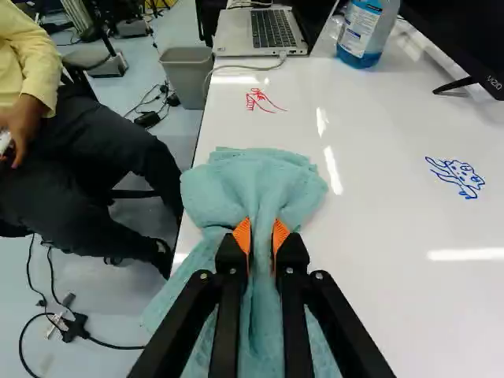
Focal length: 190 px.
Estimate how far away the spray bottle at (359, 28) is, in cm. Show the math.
Actual size ~ 9.2 cm
Endpoints: (344, 23), (388, 37)
Apparent size = sqrt((388 - 344)**2 + (37 - 23)**2) = 46 px
Depth = focal length * actual size / apparent size = 190 * 9.2 / 46 = 38.0 cm
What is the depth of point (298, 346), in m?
0.086
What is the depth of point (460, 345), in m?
0.156
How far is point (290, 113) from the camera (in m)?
0.327
